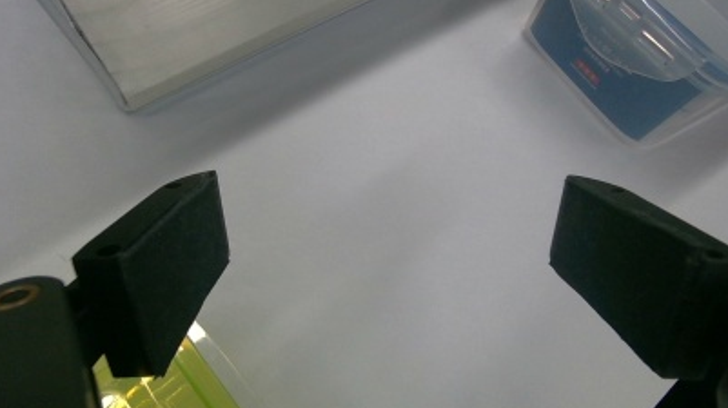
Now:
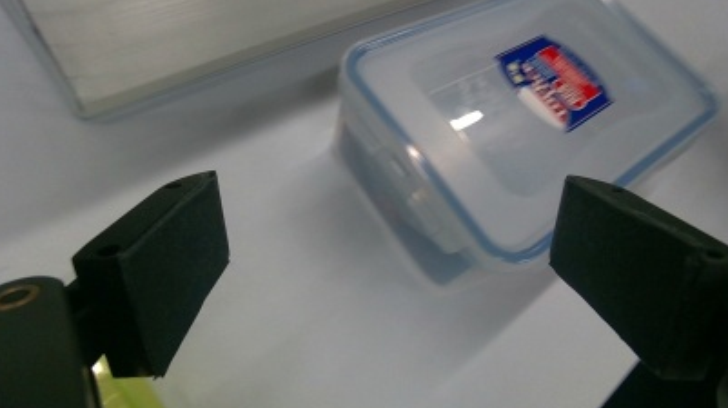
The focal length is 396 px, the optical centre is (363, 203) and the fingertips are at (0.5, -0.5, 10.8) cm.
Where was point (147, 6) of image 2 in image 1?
out of view
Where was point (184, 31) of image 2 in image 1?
[215, 16]
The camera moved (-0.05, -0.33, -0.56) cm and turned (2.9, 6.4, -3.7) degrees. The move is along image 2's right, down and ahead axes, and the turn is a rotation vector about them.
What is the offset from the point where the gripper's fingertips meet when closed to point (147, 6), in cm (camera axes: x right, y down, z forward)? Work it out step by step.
Same point in image 1: out of view, so can't triangulate
Depth ≈ 23.2 cm
Right of the camera ≈ -12.8 cm
Down from the camera ≈ -11.7 cm
From the fingertips = (right, down, depth) - fingertips = (-12.8, -11.7, 23.2) - (0.5, -0.5, 10.8) = (-13.3, -11.2, 12.4) cm
Between the fingers? no
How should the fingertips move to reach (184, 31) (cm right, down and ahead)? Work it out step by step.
Same point in image 1: (215, 16)
Lens distortion: small
Corrected for the turn = (215, 16) rotated by (-2.9, -6.4, 3.7) degrees = (179, 21)
Shift in y = 21 - 31 = -10 px
Pixels from centre = 21 - 203 = -182 px
Depth = (focal length · move down - pixels from centre · move ahead) / shift = (396 · (-0.33) - (-182) · (-0.56)) / (-10) = (-130.68 - 101.92) / (-10) = -232.6 / (-10) = 23.3 cm
Right of the camera ≈ -10.7 cm
Down from the camera ≈ -10.2 cm
From the fingertips = (right, down, depth) - fingertips = (-10.7, -10.2, 23.3) - (0.5, -0.5, 10.8) = (-11.2, -9.7, 12.5) cm
Between the fingers? no
